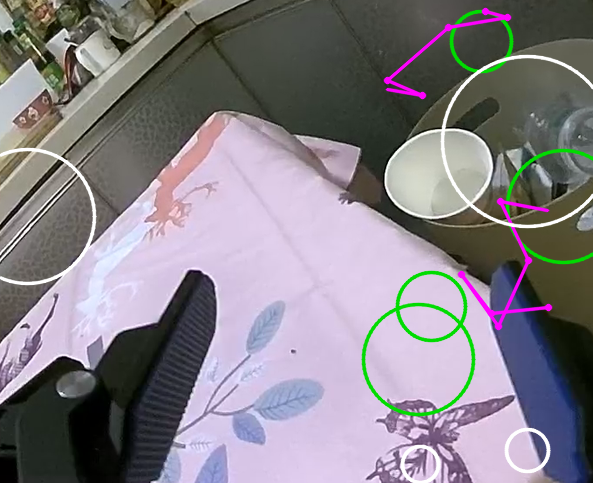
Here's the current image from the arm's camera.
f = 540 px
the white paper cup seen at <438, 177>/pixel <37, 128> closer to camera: white paper cup seen at <438, 177>
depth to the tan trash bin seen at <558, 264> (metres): 0.332
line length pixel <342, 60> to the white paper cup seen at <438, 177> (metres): 0.483
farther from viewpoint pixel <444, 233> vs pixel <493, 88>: pixel <493, 88>
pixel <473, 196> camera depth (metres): 0.354
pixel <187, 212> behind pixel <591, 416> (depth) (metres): 0.476
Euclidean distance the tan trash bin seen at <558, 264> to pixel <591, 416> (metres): 0.291
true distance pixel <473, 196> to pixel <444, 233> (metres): 0.038
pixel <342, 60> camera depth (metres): 0.792
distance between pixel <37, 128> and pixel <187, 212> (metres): 0.670
